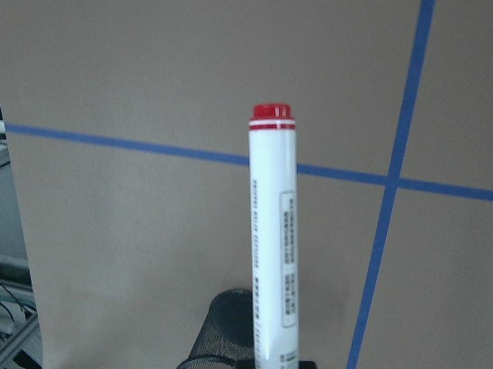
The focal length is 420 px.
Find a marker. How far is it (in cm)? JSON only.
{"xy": [273, 123], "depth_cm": 11.7}
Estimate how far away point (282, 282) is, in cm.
12.1
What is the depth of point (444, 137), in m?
0.349
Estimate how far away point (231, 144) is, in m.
0.400
